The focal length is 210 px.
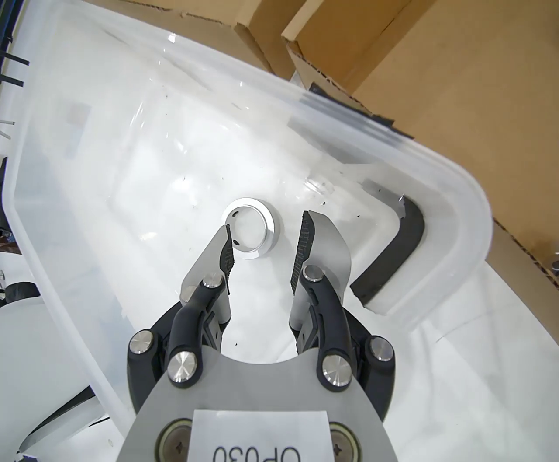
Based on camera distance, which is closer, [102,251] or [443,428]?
[443,428]

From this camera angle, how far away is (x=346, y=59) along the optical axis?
0.128m

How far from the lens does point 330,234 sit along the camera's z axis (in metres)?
0.092

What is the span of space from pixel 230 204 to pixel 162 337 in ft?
0.382

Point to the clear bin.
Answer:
[392,144]

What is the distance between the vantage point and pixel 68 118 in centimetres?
30.4

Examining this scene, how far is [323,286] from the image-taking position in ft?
0.259

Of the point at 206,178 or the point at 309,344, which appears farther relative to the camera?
the point at 206,178

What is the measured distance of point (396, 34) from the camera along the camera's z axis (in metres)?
0.127

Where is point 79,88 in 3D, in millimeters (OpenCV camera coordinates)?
(-276, -202, 286)

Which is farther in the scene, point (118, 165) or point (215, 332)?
point (118, 165)

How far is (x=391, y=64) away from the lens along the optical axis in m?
0.131

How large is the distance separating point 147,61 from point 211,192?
17.1 centimetres

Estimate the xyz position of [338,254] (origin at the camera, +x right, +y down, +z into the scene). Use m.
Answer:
(0.027, 0.011, 0.087)

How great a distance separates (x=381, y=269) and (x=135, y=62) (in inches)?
12.65

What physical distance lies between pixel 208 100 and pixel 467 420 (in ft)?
1.032

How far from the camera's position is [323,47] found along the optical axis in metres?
0.109

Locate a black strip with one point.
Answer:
[403,243]

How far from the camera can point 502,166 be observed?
0.367ft
